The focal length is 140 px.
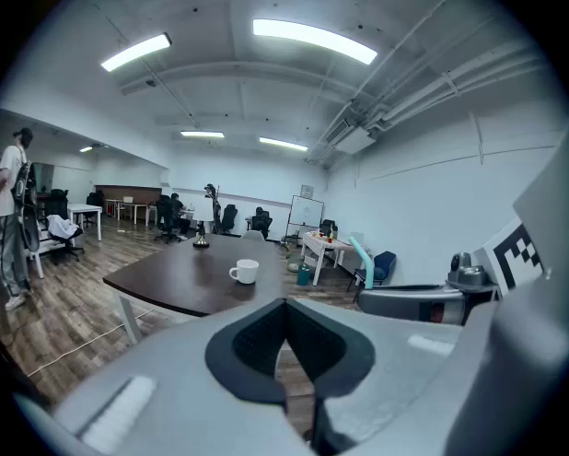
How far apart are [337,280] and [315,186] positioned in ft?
10.578

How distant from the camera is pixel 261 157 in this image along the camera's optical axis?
4.236 m

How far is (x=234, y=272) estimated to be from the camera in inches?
25.26

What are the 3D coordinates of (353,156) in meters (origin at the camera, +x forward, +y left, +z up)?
(3.247, -1.821, 1.910)

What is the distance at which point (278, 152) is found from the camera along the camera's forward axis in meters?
4.200

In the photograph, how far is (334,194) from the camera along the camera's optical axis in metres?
4.025

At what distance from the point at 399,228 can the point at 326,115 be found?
2653 mm

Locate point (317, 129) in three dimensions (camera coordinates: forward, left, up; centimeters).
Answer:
(300.7, -82.0, 246.2)

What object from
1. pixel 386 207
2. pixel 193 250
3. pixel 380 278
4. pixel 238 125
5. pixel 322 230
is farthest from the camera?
pixel 238 125

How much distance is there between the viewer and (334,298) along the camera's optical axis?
6.179ft

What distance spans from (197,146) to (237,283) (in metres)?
5.259

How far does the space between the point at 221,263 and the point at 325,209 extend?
13.843 ft

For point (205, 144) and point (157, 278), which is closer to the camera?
point (157, 278)

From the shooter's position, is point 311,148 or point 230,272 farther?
point 311,148

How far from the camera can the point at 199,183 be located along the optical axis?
404.8cm

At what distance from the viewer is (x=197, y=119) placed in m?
2.818

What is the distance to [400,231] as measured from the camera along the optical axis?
1771 mm

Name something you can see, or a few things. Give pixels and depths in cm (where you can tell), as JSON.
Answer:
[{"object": "cup", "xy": [245, 272], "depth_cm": 56.8}, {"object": "person", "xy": [8, 222]}, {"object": "straw", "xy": [369, 271], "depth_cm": 13.9}]
